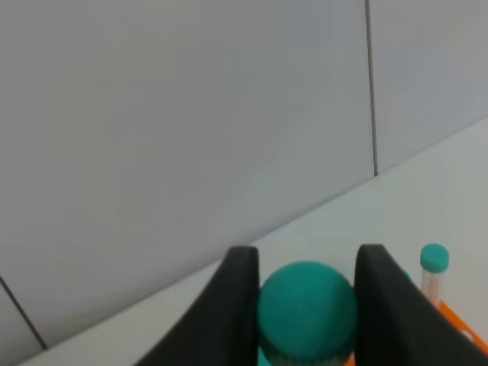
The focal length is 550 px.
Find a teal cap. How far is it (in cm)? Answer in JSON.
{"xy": [308, 305], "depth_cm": 10.6}
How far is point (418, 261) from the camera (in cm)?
60.2
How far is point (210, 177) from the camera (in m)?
0.602
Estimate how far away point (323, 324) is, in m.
0.103
